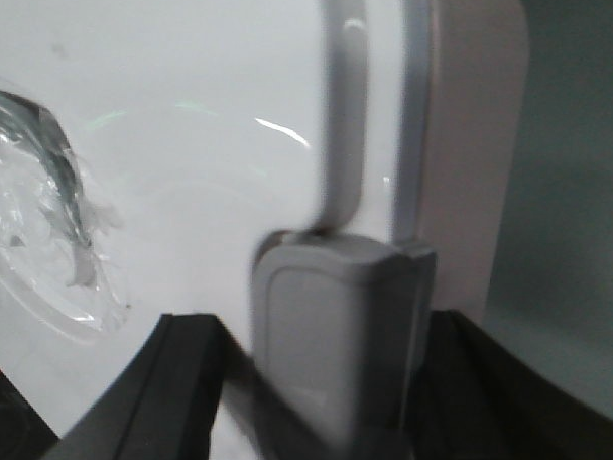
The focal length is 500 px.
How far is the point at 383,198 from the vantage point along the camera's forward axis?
8.8 centimetres

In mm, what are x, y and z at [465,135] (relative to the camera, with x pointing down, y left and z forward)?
(-17, -28, 87)

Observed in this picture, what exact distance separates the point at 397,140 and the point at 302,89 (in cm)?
1.8

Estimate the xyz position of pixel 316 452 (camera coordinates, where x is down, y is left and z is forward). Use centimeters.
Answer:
(4.4, -0.2, 10.2)

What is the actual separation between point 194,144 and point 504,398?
0.08 metres

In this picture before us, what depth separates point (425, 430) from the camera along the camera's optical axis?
0.265 ft

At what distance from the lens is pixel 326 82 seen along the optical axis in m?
0.08

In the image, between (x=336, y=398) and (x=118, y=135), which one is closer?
(x=336, y=398)

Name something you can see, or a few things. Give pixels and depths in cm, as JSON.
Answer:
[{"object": "grey latch", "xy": [335, 339], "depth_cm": 8.9}, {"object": "bin", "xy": [185, 135], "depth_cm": 10.9}]

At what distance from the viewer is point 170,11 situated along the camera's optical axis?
0.10 metres

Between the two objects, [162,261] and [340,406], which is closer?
[340,406]

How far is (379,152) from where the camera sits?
8.6 cm

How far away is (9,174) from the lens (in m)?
0.17

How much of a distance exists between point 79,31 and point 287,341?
90 mm

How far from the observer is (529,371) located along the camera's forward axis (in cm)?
8.7

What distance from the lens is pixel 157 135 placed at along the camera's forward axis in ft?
0.38

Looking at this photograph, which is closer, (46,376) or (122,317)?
(122,317)

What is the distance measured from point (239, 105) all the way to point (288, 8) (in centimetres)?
2.1
